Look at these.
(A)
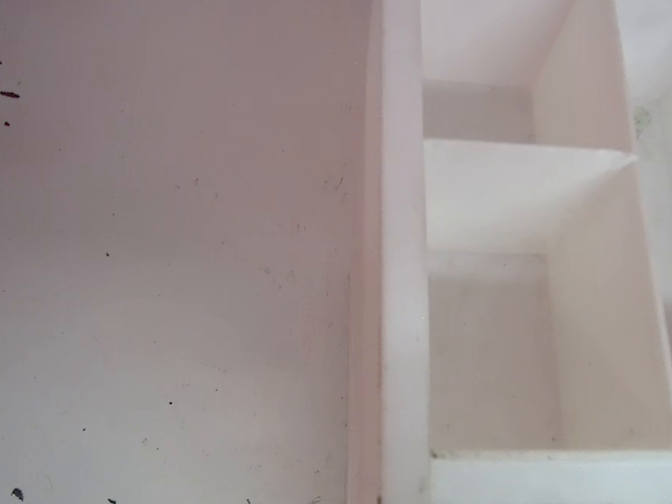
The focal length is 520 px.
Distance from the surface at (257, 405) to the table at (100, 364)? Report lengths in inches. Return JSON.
{"value_in": 4.1}

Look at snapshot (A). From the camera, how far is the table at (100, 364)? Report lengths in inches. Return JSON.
{"value_in": 13.9}

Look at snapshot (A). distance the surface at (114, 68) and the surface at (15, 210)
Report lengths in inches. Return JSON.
{"value_in": 5.0}

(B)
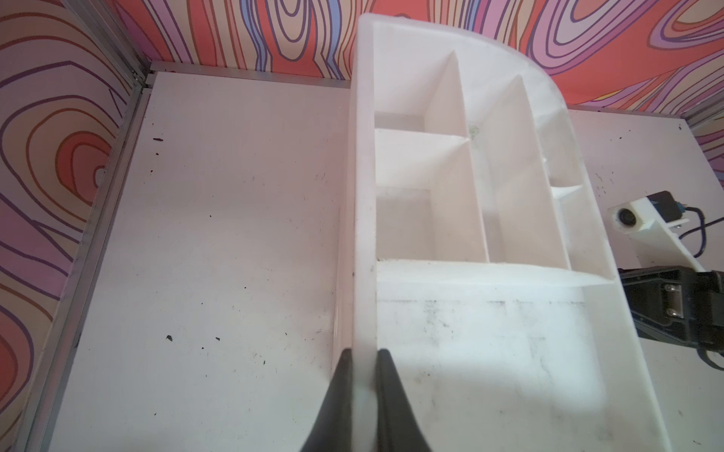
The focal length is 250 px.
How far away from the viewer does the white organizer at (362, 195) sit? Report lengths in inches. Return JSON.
{"value_in": 4.1}

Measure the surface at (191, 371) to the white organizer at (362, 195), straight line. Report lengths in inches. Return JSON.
{"value_in": 12.7}

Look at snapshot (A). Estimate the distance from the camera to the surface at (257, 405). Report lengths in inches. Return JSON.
{"value_in": 13.5}

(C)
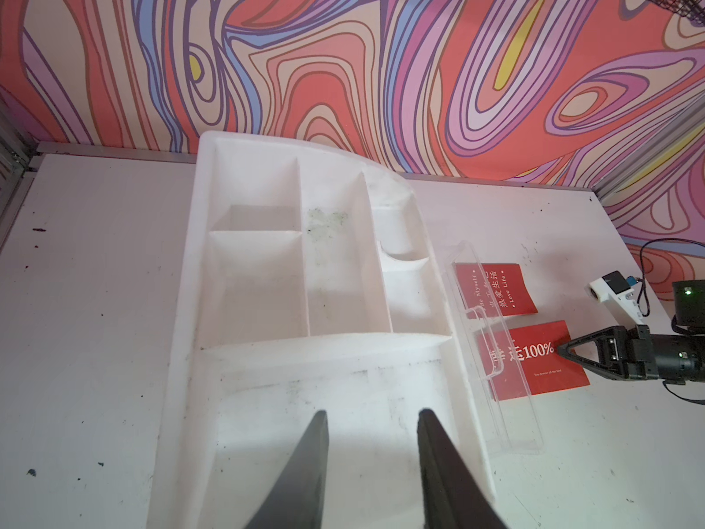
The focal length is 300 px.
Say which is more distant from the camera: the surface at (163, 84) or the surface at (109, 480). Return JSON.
{"value": "surface at (163, 84)"}

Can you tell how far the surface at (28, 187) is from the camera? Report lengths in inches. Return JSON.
{"value_in": 17.5}

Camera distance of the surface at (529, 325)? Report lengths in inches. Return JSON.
{"value_in": 19.6}

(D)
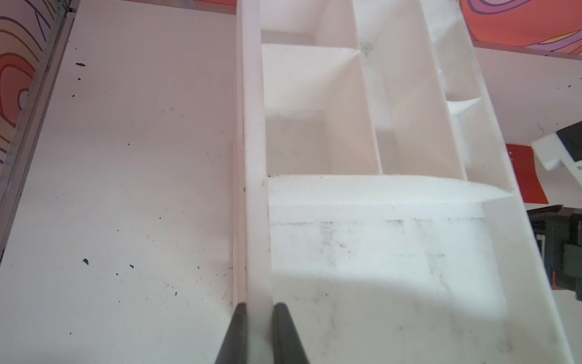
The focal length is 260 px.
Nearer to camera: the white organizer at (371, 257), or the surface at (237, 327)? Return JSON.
{"value": "surface at (237, 327)"}

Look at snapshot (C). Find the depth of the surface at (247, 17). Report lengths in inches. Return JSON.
{"value_in": 15.4}

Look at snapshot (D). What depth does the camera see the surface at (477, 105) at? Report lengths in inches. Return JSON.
{"value_in": 7.3}

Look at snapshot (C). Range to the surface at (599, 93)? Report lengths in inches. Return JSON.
{"value_in": 20.8}

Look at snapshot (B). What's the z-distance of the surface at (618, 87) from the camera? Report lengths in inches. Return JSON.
{"value_in": 21.3}

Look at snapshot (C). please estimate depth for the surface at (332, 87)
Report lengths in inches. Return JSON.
{"value_in": 18.7}

